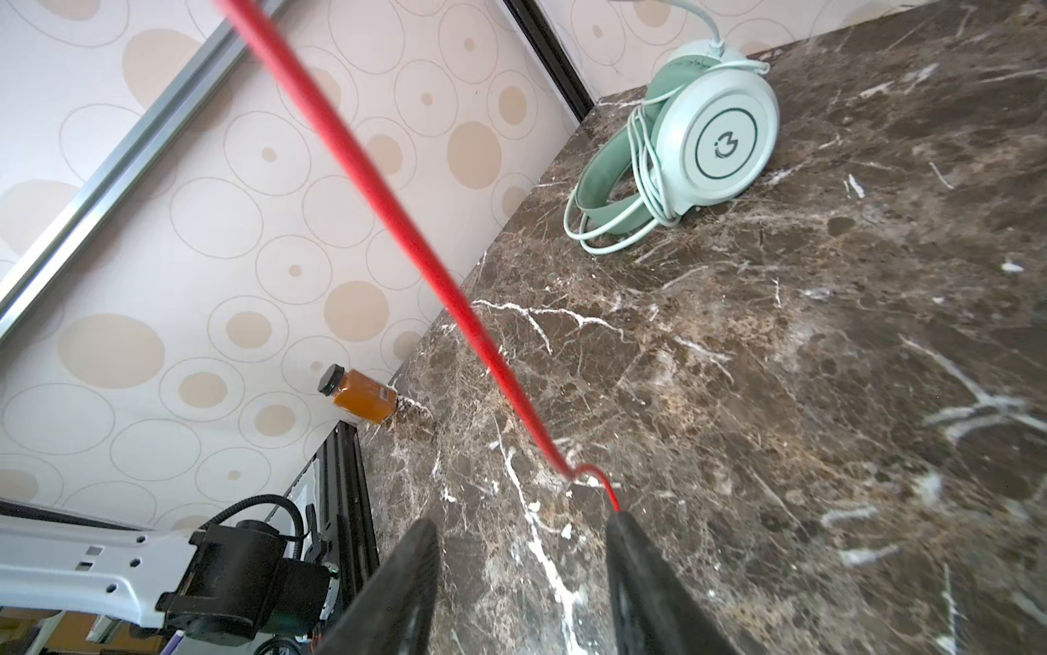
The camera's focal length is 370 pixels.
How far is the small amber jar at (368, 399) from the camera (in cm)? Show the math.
True size ≈ 11.3 cm
Edge pixels: (323, 376), (394, 412)
Apparent size = √((394 − 323)² + (412 − 376)²) = 80 px
Depth = focal length × true size / apparent size = 370 × 11.3 / 80 = 52.3 cm
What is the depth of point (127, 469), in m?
0.559
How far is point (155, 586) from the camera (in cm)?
30.6
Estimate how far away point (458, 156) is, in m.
0.653
